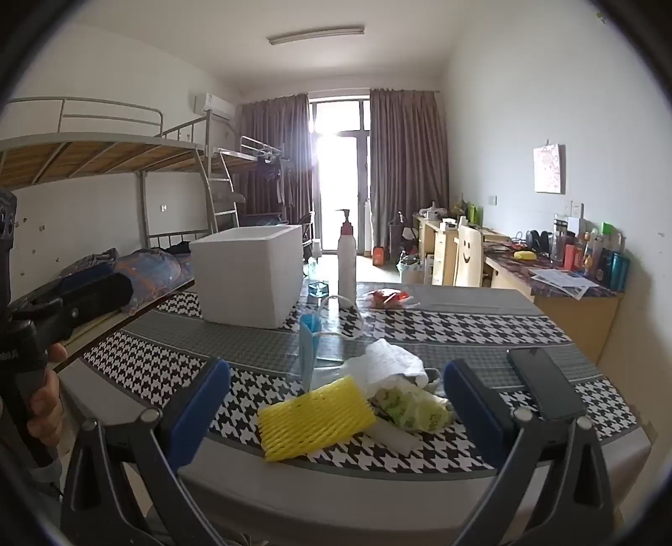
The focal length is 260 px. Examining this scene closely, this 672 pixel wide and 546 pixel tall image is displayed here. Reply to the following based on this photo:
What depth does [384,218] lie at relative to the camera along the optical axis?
3639mm

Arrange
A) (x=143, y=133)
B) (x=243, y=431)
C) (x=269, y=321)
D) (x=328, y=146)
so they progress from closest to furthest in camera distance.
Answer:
(x=243, y=431)
(x=269, y=321)
(x=143, y=133)
(x=328, y=146)

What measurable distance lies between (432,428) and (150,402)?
32.9 centimetres

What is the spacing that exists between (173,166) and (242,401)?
2.78 m

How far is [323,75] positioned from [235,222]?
9.588 feet

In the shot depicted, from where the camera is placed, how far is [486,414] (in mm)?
64

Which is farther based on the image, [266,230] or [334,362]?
[266,230]

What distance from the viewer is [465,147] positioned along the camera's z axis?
241.5 centimetres

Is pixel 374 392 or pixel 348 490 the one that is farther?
pixel 374 392

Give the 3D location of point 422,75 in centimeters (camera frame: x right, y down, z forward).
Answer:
(131.5, -321.2, 277.7)

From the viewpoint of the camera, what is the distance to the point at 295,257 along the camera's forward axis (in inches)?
19.96

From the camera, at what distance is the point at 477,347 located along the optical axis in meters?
0.36

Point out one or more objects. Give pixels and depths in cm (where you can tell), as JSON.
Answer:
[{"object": "blue face mask", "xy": [309, 348], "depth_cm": 26.0}, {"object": "white pump bottle", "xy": [347, 262], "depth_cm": 48.9}, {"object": "white foam box", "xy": [249, 275], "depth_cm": 40.3}, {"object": "black phone", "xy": [544, 382], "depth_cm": 23.7}, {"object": "houndstooth tablecloth", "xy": [462, 328], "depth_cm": 42.1}, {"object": "yellow foam net sleeve", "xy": [315, 415]}]

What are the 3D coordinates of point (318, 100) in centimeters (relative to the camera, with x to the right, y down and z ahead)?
(-28.1, -292.3, 326.7)

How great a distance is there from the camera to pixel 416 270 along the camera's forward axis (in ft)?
8.42

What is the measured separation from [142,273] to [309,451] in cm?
142.0

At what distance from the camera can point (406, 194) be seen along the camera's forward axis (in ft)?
11.47

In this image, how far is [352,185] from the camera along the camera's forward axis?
3.73m
